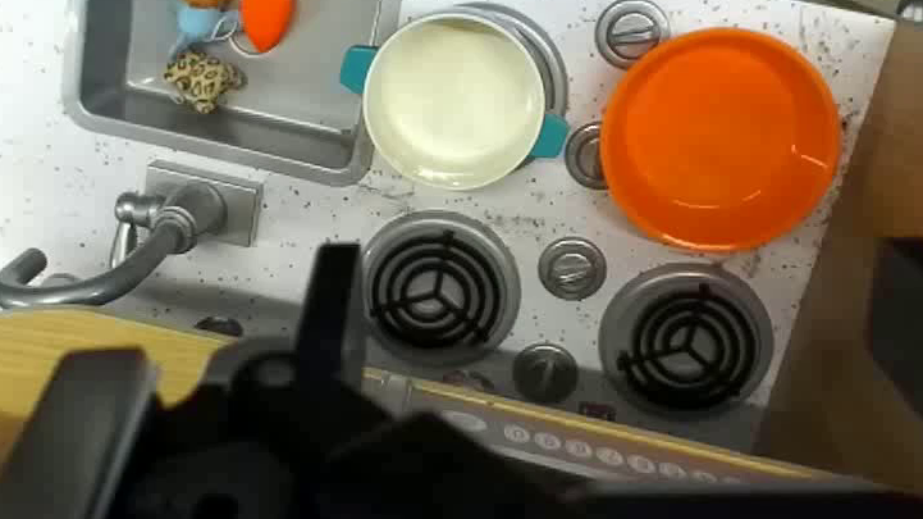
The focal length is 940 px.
Query: Suppose a robot drags the leopard-print toy a little to the left. Relative to the image, is that toward the centre or away from the centre?
Result: away from the centre
Query: To move the leopard-print toy off the picture by the shortest route, should it be slid left or right?
Result: left
